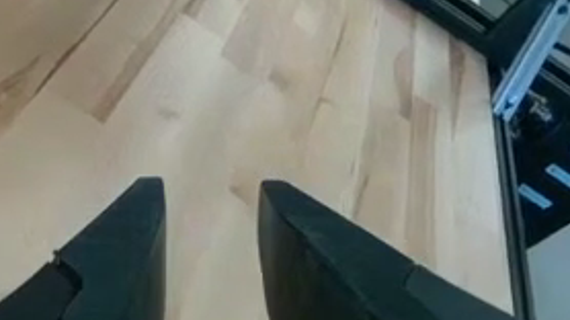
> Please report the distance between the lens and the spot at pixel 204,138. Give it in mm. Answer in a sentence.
From the lens, the spot at pixel 204,138 is about 455mm away.
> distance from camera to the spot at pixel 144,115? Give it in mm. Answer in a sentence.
The distance from the camera to the spot at pixel 144,115 is 433mm.
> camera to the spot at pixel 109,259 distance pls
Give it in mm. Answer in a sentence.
From where the picture was taken, the spot at pixel 109,259 is about 74mm away.
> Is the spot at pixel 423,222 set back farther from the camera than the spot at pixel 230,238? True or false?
true
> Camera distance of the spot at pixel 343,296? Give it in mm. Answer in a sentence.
The depth at the spot at pixel 343,296 is 76mm.
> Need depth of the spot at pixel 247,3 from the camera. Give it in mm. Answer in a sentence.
In this image, the depth of the spot at pixel 247,3 is roughly 593mm.
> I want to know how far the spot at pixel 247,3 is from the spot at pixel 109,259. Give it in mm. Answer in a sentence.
The Euclidean distance from the spot at pixel 247,3 to the spot at pixel 109,259 measures 541mm.
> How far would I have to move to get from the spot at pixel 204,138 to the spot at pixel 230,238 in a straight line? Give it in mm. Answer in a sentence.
The straight-line distance between the spot at pixel 204,138 and the spot at pixel 230,238 is 77mm.
